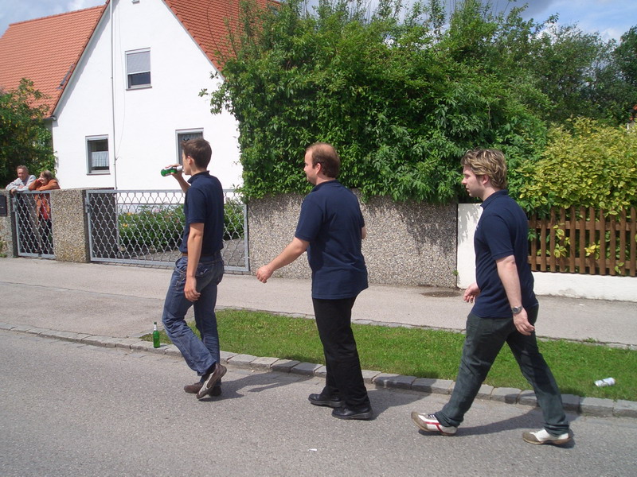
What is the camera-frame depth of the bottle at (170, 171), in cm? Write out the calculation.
Edges: (160, 172), (182, 168)
True span parallel to the image plane ≈ 16.6 cm
Span in the image = sqrt((182 - 160)^2 + (172 - 168)^2) = 22 px
Focal length ≈ 660 px
Depth = focal length * true span / span in the image = 660 * 16.6 / 22 = 498.0 cm
